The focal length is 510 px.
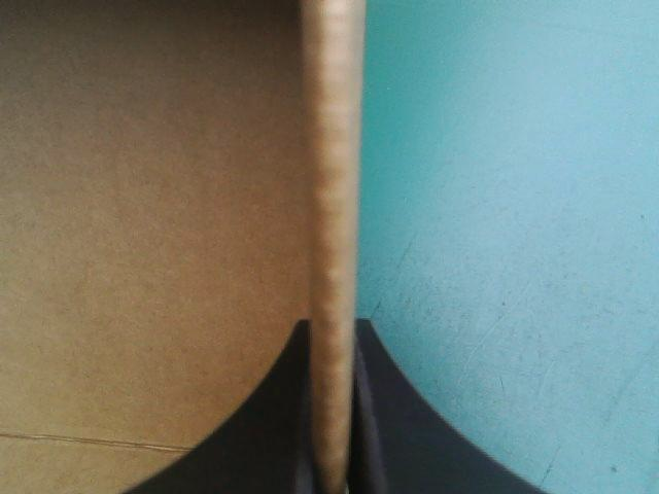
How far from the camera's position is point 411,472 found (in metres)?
0.063

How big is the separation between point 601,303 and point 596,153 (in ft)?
0.392

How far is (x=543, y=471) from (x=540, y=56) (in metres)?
0.329

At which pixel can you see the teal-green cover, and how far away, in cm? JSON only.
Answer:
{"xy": [515, 154], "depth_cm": 41.3}

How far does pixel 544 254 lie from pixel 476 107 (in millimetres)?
141

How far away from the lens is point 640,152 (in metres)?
0.391

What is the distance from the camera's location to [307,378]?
9.1cm

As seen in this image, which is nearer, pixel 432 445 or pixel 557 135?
pixel 432 445

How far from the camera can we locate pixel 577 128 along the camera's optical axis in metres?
0.411

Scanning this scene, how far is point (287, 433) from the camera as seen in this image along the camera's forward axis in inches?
2.89

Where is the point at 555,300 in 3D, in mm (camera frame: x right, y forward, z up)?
(160, 362, -54)

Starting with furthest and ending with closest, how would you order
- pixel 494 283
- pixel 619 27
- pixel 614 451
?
pixel 619 27 > pixel 494 283 > pixel 614 451

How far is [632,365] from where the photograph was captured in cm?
33.5

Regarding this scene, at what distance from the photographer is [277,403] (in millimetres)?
82

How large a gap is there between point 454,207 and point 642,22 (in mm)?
233

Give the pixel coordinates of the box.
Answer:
(155,206)

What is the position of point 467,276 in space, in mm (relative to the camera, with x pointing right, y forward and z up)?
(105, 382, -40)

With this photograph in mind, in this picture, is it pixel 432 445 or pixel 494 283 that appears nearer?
pixel 432 445

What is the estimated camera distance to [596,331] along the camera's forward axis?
34.8 cm
